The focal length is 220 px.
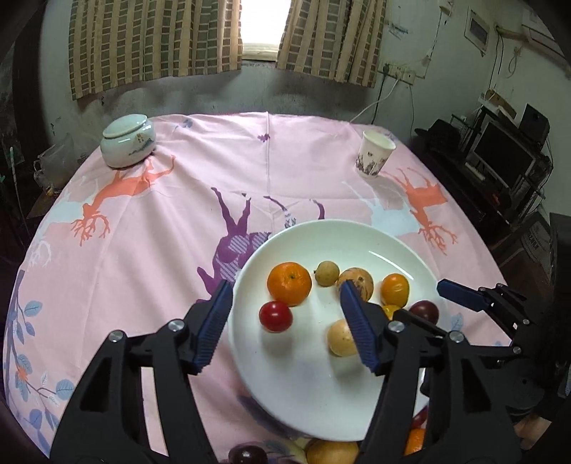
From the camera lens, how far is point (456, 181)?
2.728 feet

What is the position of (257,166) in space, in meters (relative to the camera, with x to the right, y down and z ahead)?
(-0.052, -0.113, 0.399)

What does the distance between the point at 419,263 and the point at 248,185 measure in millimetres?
288

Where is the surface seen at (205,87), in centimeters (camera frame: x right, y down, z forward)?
(-37.7, -65.2, 83.0)

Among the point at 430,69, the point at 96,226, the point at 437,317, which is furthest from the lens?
the point at 430,69

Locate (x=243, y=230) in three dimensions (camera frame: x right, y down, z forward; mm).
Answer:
(-56, 5, 288)

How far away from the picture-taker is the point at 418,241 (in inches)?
12.31

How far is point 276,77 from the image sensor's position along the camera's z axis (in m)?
0.851

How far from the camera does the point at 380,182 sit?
41.1 centimetres

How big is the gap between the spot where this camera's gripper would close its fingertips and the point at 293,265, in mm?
85

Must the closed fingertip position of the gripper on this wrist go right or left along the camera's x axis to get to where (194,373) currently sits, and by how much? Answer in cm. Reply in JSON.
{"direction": "left", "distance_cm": 3.3}

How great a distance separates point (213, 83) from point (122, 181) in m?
0.761

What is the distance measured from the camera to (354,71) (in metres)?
0.741

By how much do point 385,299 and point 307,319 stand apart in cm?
8.9

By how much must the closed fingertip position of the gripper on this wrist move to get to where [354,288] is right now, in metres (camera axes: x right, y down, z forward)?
(0.036, -0.002, -0.022)

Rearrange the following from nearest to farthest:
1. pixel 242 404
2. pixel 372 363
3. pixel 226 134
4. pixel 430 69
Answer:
pixel 372 363, pixel 242 404, pixel 226 134, pixel 430 69

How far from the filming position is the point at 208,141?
0.435 meters

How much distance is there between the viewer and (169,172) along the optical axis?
35.8 cm

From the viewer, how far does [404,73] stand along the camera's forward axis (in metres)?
0.843

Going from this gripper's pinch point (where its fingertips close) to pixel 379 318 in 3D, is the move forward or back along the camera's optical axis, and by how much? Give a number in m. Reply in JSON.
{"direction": "back", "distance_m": 0.046}

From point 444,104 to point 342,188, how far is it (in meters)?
1.257

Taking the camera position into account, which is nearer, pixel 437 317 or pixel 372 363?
pixel 372 363

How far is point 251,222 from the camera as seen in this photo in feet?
0.976

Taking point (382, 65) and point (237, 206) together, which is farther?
point (382, 65)

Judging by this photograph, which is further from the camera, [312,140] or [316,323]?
[312,140]

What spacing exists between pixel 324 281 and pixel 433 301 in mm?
151

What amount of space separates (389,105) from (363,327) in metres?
1.262
